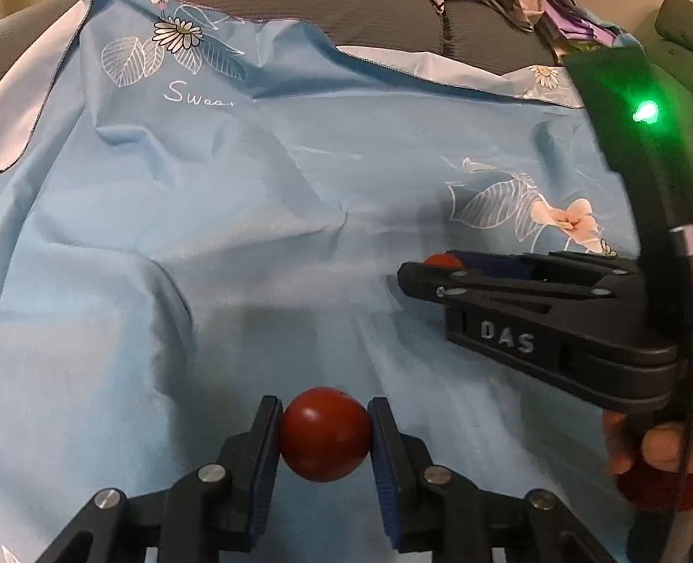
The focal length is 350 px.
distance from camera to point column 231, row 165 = 8.3 inches
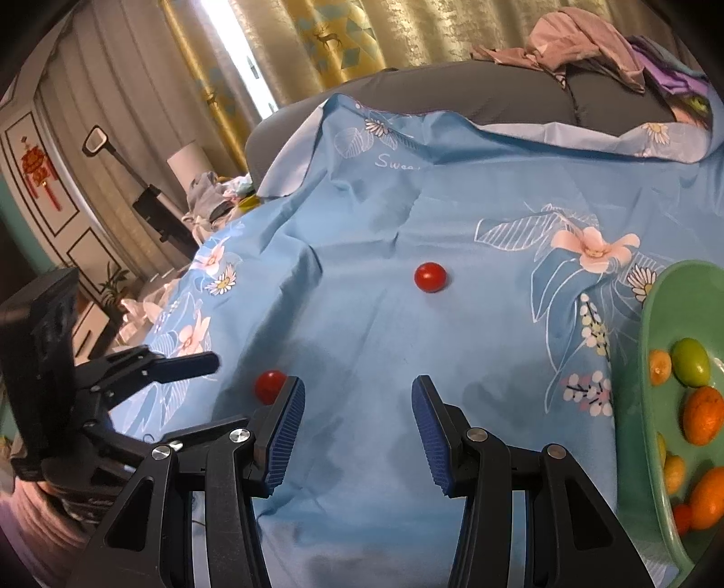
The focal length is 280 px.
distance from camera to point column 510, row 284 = 8.7 inches
